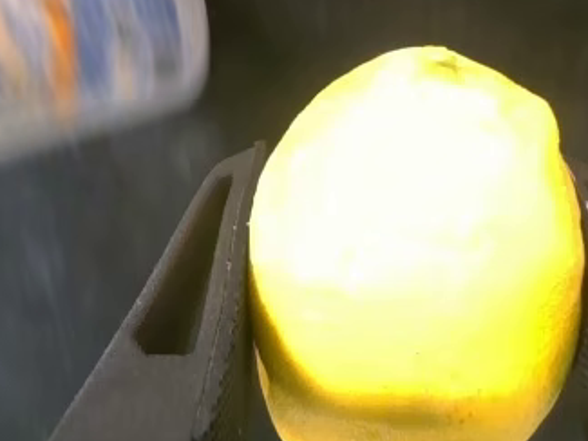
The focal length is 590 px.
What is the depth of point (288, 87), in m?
0.224
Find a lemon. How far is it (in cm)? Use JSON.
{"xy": [418, 250], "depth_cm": 8.0}
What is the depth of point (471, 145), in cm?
8.4
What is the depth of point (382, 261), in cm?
8.0
